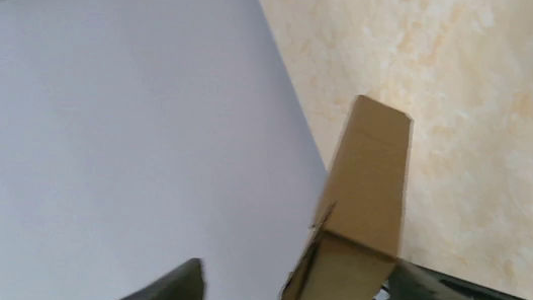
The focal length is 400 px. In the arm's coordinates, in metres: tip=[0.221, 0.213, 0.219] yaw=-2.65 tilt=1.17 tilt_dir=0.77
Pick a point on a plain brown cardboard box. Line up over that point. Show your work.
Plain brown cardboard box: at (346, 261)
Going straight down, the gripper lands: right of the image
Error right in the image ≈ 0.013 m, after correcting for the viewing angle (in raw pixels, the point is left of the landing spot)
Error up in the image ≈ 0.026 m
Image right, in the arm's axes = (cos(yaw), sin(yaw)) = (cos(-2.65), sin(-2.65)) = (-0.882, -0.472)
Image up, in the arm's axes = (-sin(yaw), cos(yaw)) = (0.472, -0.882)
Move = error right × image right + error up × image up = 0.013 × (-0.882, -0.472) + 0.026 × (0.472, -0.882) = (0.001, -0.029) m
New position = tip + move = (0.221, 0.213) + (0.001, -0.029) = (0.222, 0.184) m
Distance to move = √(0.001² + (-0.029)²) = 0.029 m
Lined up before the move (within 0.02 m)? 0.029 ≥ 0.02, so no
